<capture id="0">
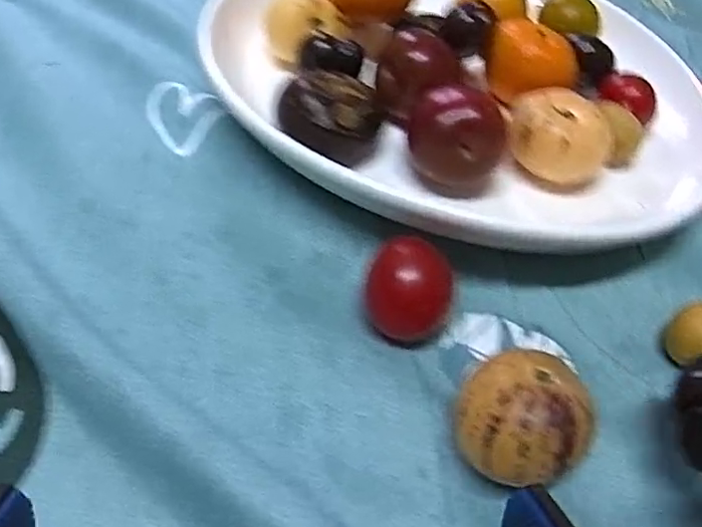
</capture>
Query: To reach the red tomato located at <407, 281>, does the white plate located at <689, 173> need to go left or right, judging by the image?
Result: Left.
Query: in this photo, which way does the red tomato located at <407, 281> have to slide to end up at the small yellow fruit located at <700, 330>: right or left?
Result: Right.
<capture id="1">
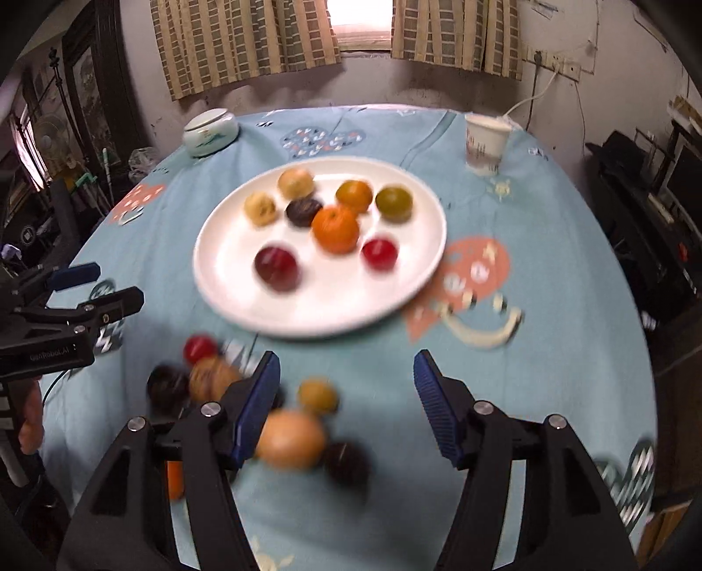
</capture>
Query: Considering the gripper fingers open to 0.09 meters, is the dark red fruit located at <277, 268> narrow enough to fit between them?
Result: Yes.
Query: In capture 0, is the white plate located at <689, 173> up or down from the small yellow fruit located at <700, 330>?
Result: Up.
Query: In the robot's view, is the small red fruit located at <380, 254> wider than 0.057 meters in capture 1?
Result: No.
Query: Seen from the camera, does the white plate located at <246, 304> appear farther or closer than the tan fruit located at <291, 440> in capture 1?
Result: Farther.
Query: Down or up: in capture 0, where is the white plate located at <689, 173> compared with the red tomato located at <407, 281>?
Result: Up.
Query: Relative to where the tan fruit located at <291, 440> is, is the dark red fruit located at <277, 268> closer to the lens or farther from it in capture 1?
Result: Farther.
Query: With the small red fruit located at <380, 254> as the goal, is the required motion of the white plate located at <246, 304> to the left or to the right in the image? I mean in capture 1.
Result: Right.
